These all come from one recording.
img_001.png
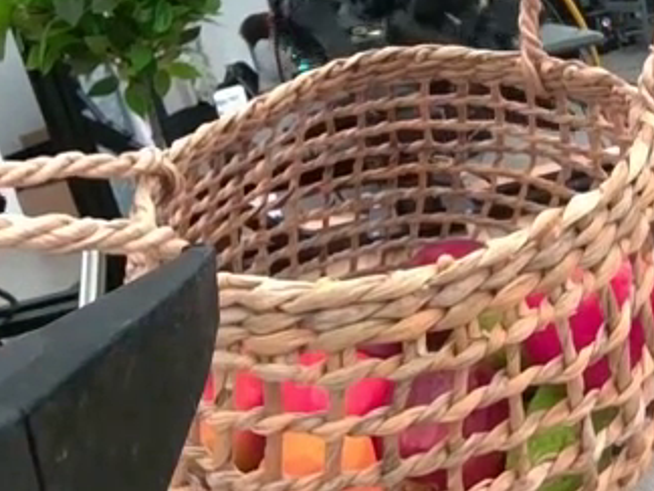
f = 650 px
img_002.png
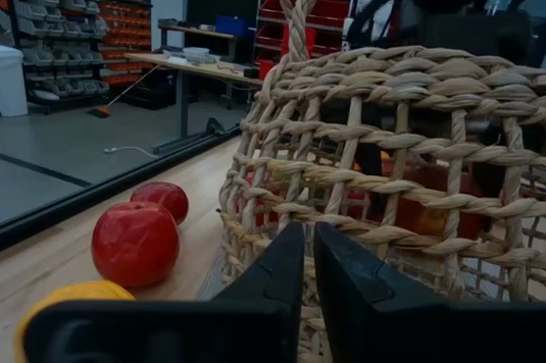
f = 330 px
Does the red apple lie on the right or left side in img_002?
left

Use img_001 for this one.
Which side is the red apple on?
right

